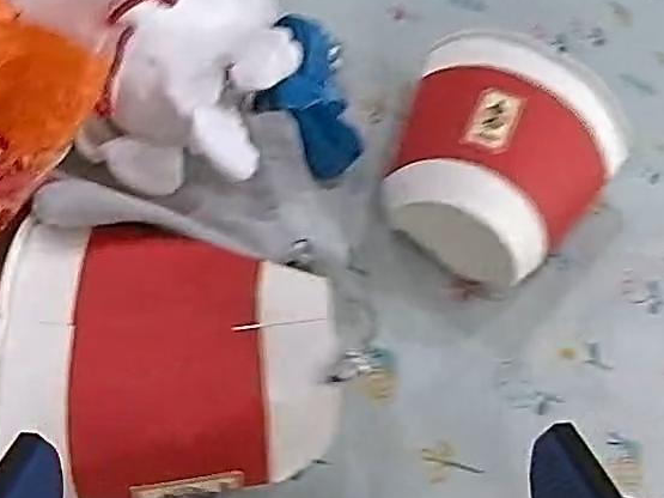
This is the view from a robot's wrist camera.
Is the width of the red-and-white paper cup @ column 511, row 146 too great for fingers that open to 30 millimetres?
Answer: yes
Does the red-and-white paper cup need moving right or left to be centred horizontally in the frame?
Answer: left
